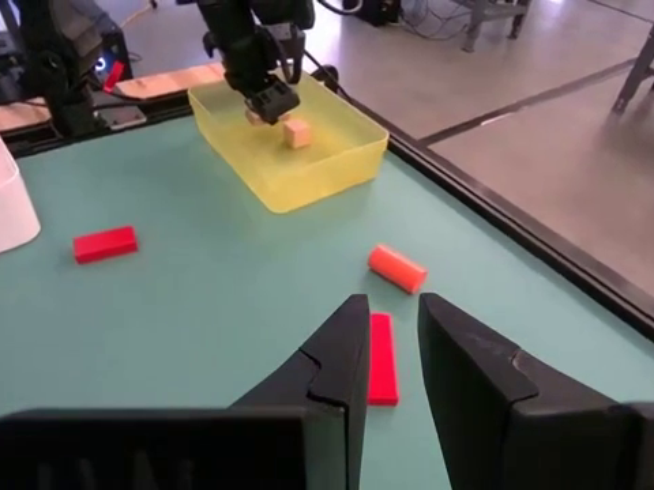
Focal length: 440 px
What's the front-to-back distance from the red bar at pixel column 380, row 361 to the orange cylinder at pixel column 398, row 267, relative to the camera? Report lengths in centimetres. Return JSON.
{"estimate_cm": 7.2}
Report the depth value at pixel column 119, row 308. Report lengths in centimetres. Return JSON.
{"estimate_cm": 45.7}
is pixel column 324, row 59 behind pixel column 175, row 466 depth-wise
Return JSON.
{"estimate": true}
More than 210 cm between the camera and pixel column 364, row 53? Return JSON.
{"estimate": true}
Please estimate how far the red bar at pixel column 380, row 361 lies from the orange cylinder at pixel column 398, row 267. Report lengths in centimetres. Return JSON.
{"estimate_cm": 11.3}
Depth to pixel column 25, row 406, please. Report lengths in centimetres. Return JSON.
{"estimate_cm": 38.4}
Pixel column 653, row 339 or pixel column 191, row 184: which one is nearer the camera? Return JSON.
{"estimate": "pixel column 653, row 339"}
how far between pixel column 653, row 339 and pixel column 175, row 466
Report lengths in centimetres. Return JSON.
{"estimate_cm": 54.5}
